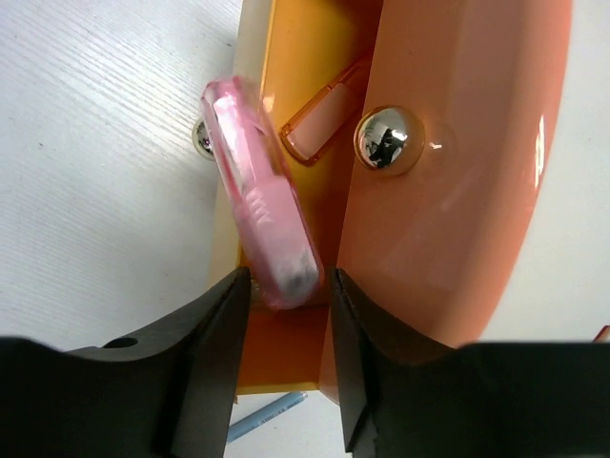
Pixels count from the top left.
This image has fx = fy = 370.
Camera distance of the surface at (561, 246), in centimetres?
9.7 cm
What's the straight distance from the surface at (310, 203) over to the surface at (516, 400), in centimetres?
20.4 cm
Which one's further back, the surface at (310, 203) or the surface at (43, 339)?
the surface at (43, 339)
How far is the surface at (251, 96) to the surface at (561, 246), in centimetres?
11.2 cm
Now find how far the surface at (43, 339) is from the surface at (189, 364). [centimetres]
27.8 cm
